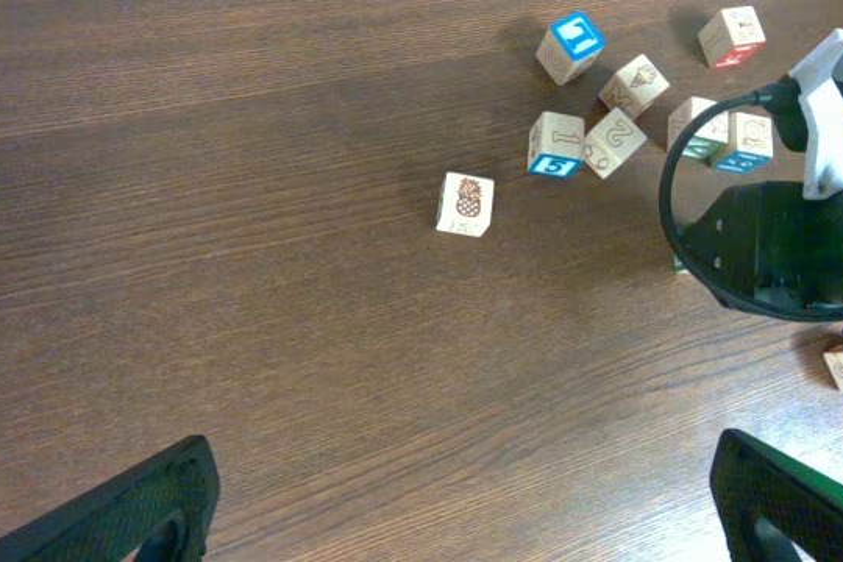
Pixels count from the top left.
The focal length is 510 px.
How long would a straight line from the red-faced cube at <732, 36> to the pineapple-printed cube at <464, 205> be?
25.2 cm
gripper aperture needed for the pineapple-printed cube at <464, 205>?
3.2 cm
What's nearer the camera in this picture, the pineapple-printed cube at <464, 205> or the red-faced cube at <732, 36>?
the pineapple-printed cube
